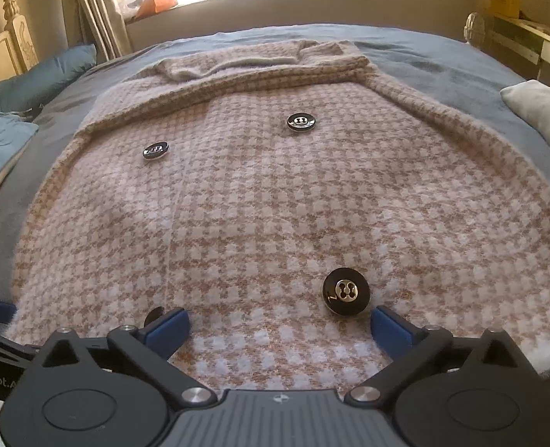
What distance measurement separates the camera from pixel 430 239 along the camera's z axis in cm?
16.7

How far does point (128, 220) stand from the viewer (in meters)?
0.207

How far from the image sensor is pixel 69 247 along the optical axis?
19.9 centimetres

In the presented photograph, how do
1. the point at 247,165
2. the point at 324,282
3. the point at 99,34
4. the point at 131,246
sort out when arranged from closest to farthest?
the point at 324,282
the point at 131,246
the point at 247,165
the point at 99,34

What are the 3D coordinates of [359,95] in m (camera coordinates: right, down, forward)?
(0.103, -0.160, 0.322)

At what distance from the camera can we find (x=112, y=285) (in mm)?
175

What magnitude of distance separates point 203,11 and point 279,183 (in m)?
1.657

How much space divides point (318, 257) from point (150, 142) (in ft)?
0.772

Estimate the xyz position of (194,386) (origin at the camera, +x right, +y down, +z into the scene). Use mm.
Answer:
(-20, 39, 60)

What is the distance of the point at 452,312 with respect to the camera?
13.6cm

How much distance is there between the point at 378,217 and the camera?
0.186 m

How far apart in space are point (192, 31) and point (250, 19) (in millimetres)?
349

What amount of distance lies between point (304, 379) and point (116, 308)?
5.03 inches

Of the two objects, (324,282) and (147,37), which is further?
(147,37)

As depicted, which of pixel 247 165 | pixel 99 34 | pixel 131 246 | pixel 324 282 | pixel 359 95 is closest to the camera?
pixel 324 282

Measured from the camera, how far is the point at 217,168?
24.0cm

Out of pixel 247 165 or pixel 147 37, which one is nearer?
pixel 247 165

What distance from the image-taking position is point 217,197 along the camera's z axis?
0.694 feet

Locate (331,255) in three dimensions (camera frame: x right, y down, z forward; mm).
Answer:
(34, 19, 173)

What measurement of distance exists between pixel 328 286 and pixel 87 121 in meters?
0.397

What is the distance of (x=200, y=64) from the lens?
1.326 ft

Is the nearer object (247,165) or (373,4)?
(247,165)

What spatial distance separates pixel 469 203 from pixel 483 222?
0.021m
